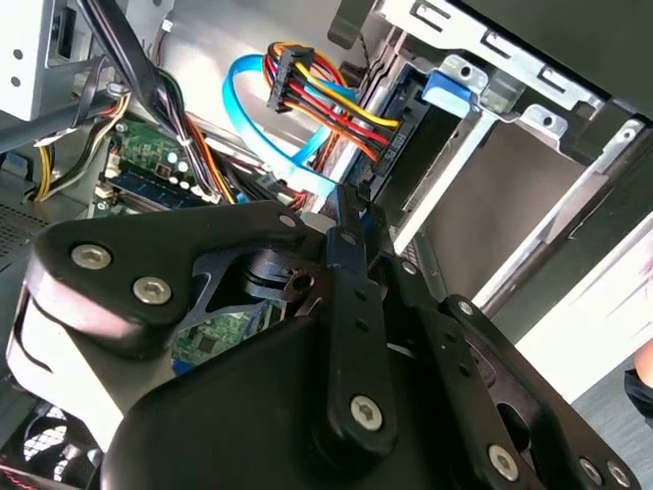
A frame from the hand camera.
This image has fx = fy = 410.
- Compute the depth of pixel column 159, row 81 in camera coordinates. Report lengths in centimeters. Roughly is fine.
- 22 centimeters
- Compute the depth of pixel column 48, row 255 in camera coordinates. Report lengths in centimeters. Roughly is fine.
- 7 centimeters
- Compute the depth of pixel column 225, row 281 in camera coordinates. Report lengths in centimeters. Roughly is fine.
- 11 centimeters
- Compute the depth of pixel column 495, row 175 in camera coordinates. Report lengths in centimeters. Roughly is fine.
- 25 centimeters
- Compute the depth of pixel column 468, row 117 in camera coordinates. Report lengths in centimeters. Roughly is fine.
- 15 centimeters
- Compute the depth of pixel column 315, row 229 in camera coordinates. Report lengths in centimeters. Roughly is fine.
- 12 centimeters
